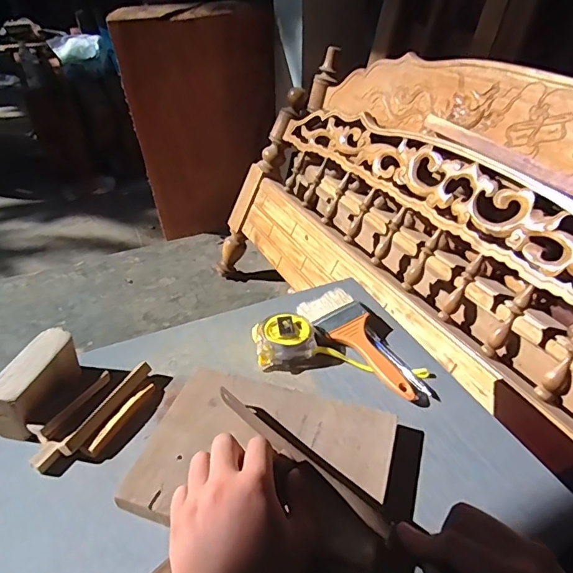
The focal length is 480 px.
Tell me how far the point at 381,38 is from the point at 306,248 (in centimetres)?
56.0

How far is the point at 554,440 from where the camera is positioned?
0.696 meters

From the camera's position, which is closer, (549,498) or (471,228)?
(549,498)

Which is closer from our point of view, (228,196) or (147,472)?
(147,472)

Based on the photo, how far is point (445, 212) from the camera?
3.060 ft

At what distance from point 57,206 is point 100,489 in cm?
233.4

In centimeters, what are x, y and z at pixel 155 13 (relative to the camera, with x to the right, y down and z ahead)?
(-38.7, -80.6, 142.6)

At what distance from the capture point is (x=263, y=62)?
157.0 cm

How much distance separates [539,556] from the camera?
292 mm

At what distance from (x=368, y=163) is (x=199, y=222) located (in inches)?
36.28

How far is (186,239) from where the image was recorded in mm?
1836

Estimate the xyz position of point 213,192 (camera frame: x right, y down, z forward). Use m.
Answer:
(-0.275, -0.353, 1.818)

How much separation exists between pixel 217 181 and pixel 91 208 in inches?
41.05

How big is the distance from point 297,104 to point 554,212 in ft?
2.787

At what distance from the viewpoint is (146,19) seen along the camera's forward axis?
1385 millimetres

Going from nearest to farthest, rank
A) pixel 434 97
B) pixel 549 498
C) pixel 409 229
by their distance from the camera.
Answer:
pixel 549 498 < pixel 434 97 < pixel 409 229

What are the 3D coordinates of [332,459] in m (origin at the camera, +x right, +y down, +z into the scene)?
(0.042, 0.156, 0.434)

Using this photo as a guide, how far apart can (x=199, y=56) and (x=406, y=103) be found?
745 millimetres

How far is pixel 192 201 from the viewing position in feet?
5.941

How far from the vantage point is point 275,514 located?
0.343m

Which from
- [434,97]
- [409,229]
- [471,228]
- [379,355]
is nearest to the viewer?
[379,355]

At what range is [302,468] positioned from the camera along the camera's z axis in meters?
0.413

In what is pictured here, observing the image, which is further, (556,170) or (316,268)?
(316,268)
